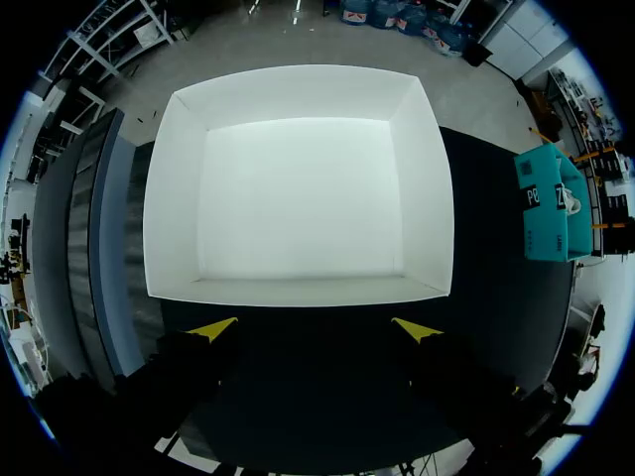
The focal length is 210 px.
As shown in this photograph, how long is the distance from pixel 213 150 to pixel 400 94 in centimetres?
35.2

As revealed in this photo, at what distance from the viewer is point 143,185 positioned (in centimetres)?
34.2

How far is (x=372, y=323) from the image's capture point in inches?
13.70

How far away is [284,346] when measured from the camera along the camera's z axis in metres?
0.346

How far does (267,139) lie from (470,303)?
53.3 cm

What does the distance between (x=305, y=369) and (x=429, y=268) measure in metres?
0.284

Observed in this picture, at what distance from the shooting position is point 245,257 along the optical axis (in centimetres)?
34.5

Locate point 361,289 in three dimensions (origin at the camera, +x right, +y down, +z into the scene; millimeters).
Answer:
(63, 62, 276)

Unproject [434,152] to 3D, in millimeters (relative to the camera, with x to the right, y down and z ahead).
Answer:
(154, -119, 224)

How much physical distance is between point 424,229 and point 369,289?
0.116 m

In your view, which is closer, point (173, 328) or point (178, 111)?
point (178, 111)

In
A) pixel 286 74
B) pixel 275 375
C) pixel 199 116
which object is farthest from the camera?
pixel 275 375

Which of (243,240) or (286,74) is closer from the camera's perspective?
(286,74)

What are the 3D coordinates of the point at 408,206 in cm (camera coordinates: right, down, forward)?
(15.3, -6.0, 32.0)

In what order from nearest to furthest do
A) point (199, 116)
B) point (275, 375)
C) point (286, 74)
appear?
1. point (286, 74)
2. point (199, 116)
3. point (275, 375)

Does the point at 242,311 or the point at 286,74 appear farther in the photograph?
the point at 242,311

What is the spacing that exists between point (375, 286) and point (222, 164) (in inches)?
13.20

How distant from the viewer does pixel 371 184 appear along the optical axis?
347 mm

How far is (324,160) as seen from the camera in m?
0.345

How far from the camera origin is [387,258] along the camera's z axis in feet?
1.141

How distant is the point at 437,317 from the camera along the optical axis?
349mm

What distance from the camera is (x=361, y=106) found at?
311 millimetres

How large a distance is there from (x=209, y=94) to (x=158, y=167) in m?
0.142
